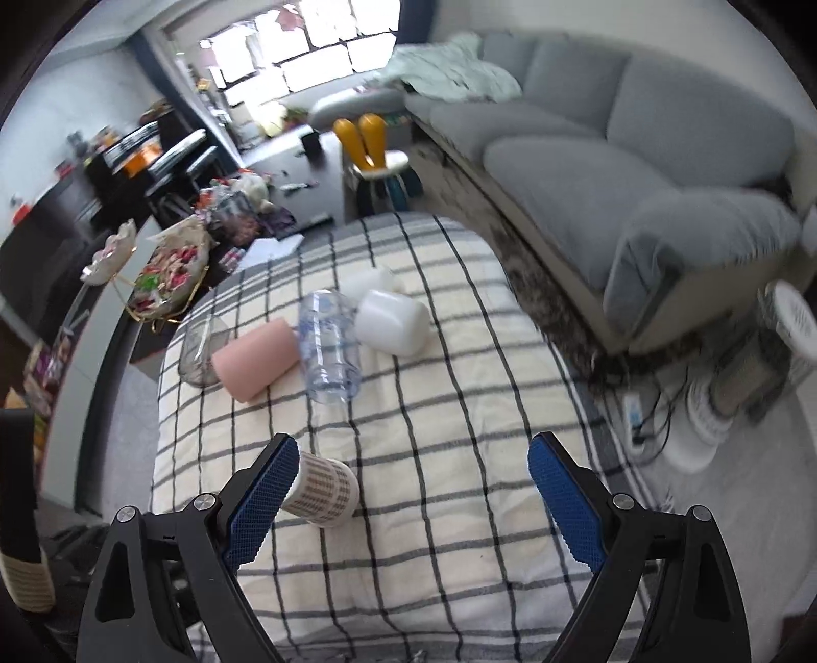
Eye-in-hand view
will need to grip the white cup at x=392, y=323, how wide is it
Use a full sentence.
Side to side, the width of the white cup at x=392, y=323 is about 0.080m.
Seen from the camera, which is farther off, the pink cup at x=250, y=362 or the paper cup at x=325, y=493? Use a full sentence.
In this photo, of the pink cup at x=250, y=362 and the paper cup at x=325, y=493, the more distant one is the pink cup.
